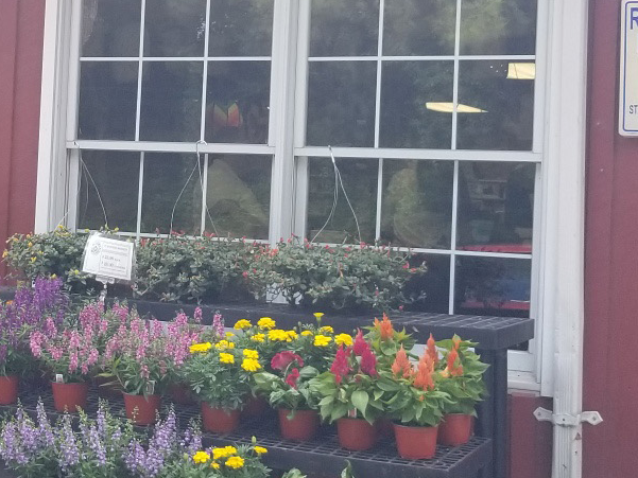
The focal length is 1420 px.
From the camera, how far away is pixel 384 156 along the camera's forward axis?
214 inches

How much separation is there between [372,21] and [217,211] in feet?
3.15

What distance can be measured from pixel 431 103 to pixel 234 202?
86 cm

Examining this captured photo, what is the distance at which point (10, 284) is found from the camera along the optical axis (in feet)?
18.6

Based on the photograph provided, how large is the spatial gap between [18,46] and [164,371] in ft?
6.58

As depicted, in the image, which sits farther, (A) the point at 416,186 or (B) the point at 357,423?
(A) the point at 416,186

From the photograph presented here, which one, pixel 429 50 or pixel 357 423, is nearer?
pixel 357 423

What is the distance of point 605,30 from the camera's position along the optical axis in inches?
201

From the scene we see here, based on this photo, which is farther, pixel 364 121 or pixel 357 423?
pixel 364 121

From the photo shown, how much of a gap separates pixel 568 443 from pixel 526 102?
1212 mm

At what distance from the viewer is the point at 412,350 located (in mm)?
4911

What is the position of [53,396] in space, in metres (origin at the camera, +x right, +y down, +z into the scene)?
(-0.88, 0.53, 4.66)

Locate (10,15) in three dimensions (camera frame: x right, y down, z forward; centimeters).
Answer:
(-131, -95, 589)

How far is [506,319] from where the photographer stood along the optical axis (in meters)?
5.21

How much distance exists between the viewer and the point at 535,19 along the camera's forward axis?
5.26 meters

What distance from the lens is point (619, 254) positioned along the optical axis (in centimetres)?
511

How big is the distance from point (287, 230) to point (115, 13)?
1206 millimetres

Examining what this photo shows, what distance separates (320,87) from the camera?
219 inches

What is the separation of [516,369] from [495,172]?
2.34 ft

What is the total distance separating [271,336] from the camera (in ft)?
15.1

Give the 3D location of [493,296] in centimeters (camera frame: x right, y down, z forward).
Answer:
(62, 20, 534)
